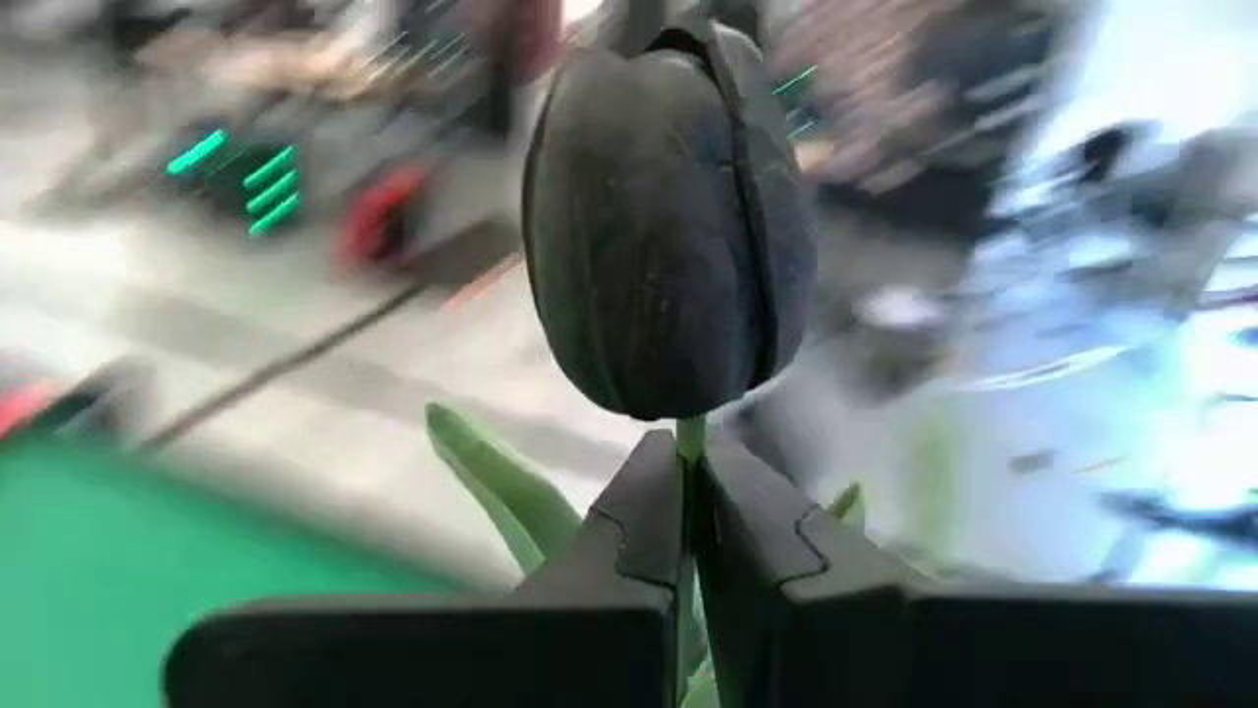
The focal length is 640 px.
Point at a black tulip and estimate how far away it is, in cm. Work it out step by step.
Position in the image: (671, 233)
Opposite edges: (626, 59), (711, 407)
Span in the image = sqrt((711 - 626)^2 + (407 - 59)^2) = 358 px
Actual span ≈ 4.7 cm
Distance = focal length * actual span / span in the image = 640 * 4.7 / 358 = 8.4 cm
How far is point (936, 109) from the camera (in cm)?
341.5
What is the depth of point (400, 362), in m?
2.39
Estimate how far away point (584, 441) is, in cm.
212.8
